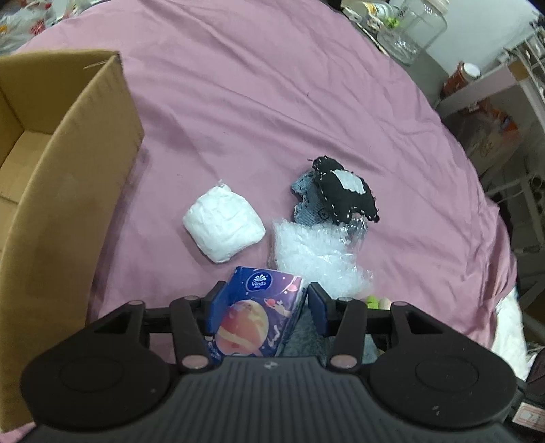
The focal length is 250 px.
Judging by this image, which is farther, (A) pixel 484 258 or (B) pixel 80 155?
(A) pixel 484 258

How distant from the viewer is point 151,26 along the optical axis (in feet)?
0.706

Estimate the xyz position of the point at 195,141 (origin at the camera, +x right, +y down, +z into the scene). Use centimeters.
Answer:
(-6.0, -6.9, 19.2)

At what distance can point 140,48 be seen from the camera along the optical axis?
7.92 inches

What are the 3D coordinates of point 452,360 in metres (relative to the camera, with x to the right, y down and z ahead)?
(0.051, 0.037, 0.050)

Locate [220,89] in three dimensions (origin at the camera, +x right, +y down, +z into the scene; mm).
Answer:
(-47, -132, 214)

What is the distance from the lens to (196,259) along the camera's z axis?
0.169m

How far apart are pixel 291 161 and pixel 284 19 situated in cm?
26.5

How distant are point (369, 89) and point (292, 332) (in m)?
0.330

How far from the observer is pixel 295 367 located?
5.8cm

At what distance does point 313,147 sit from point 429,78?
572mm

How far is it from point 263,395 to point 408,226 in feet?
0.822

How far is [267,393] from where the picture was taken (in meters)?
0.049

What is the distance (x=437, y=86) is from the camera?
50.1 cm

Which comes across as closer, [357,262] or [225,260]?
[225,260]

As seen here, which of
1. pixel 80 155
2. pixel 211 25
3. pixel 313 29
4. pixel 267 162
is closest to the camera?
pixel 80 155

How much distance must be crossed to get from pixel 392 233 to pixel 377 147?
0.341 feet

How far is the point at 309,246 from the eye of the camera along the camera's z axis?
0.166m

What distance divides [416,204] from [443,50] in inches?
30.87

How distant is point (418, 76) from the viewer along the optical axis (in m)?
0.464

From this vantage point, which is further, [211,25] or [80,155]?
[211,25]

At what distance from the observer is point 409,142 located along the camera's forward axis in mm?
295

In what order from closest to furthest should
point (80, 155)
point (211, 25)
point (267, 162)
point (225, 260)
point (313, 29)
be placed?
point (80, 155)
point (225, 260)
point (267, 162)
point (211, 25)
point (313, 29)
